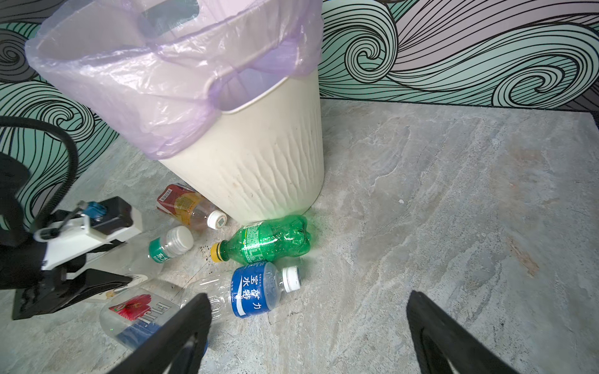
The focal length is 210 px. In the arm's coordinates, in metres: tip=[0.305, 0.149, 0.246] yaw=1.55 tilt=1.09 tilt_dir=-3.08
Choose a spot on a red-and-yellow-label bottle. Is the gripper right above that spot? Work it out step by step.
Red-and-yellow-label bottle: pixel (182, 204)
Where the gripper would land: (333, 330)
Error right in the picture ≈ -0.250 m
Error up in the picture ≈ 0.178 m
Picture right, in the arm's axes = (cos(yaw), sin(yaw)) = (cos(1.55), sin(1.55)) = (0.021, 1.000)
Picture up, in the arm's axes = (-sin(yaw), cos(yaw)) = (-1.000, 0.021)
Move = error right × picture right + error up × picture up = -0.250 × (0.021, 1.000) + 0.178 × (-1.000, 0.021) = (-0.183, -0.246) m
New position = tip + move = (0.305, 0.149) + (-0.183, -0.246) = (0.122, -0.097) m
Distance to move = √((-0.183)² + (-0.246)²) = 0.307 m
Lined up (within 0.02 m)? 0.307 ≥ 0.02, so no
